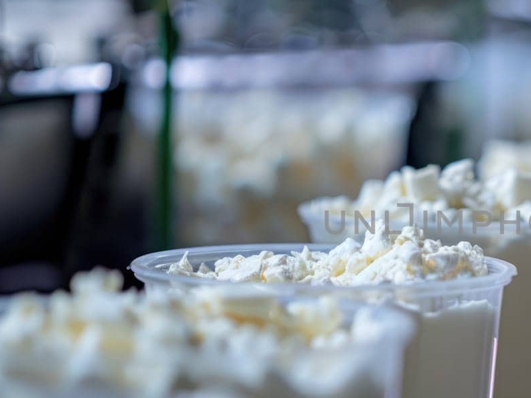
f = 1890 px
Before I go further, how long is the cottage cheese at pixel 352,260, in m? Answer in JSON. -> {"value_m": 0.097}
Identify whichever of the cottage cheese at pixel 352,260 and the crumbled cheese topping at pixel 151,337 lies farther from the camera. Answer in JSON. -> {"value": "cottage cheese"}
